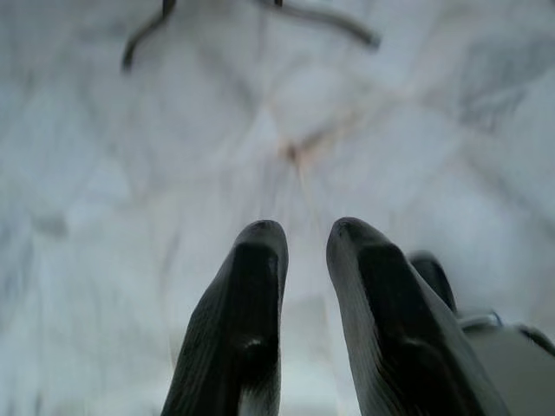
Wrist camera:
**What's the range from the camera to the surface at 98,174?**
91 cm

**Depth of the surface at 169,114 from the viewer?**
90 cm

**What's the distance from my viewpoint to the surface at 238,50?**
90 cm

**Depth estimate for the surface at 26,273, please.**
90 cm

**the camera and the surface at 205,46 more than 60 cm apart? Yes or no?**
Yes

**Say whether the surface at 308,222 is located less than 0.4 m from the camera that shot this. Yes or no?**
No

